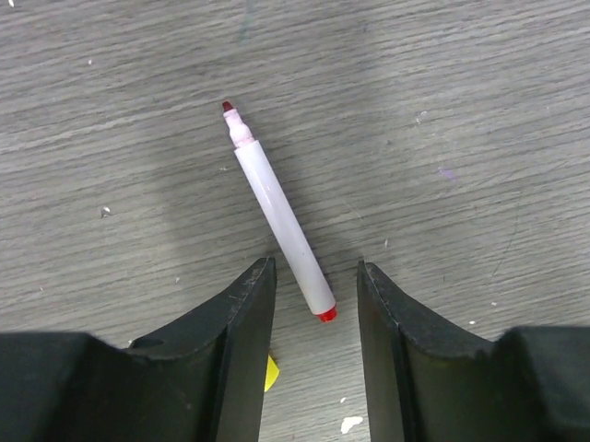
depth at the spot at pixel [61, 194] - 14.5 cm
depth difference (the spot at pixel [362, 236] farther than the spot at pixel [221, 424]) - 7.8 cm
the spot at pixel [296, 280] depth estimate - 15.3 cm
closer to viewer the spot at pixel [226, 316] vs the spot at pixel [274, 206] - the spot at pixel [226, 316]
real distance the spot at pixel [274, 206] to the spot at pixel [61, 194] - 7.5 cm
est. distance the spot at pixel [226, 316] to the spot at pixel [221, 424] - 2.5 cm
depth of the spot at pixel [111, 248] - 14.9 cm
